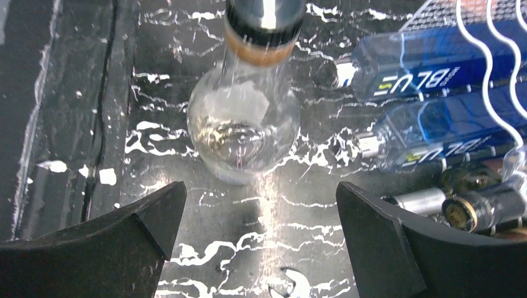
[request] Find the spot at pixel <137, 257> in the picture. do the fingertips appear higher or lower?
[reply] Higher.
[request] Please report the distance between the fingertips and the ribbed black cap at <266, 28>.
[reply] Approximately 0.08 m.
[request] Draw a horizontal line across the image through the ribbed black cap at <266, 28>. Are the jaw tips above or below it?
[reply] Below.
